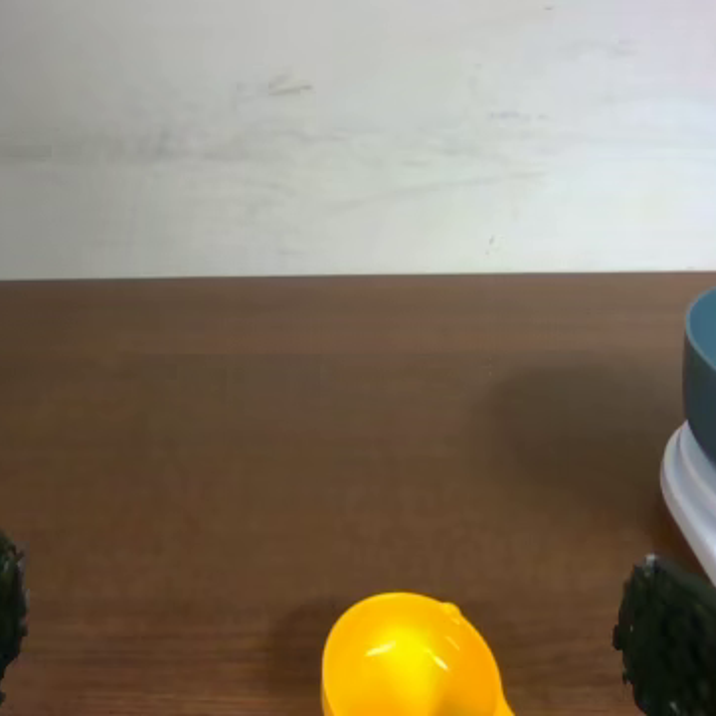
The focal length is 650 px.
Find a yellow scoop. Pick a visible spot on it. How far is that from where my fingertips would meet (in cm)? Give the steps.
Where the fingertips would meet: at (327, 587), depth ≈ 9.5 cm
Yellow scoop: at (408, 663), depth ≈ 26.0 cm
Forward = object depth − fingertip depth = 26.0 − 9.5 = 16.5 cm
Right of the fingertips ≈ 3.1 cm
Down from the fingertips ≈ 8.9 cm
Straight-line distance = √(forward² + right² + down²) = √(16.5² + 3.1² + 8.9²) = 19.0 cm
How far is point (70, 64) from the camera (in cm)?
54.1
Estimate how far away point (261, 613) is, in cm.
29.5
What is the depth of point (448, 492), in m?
0.36
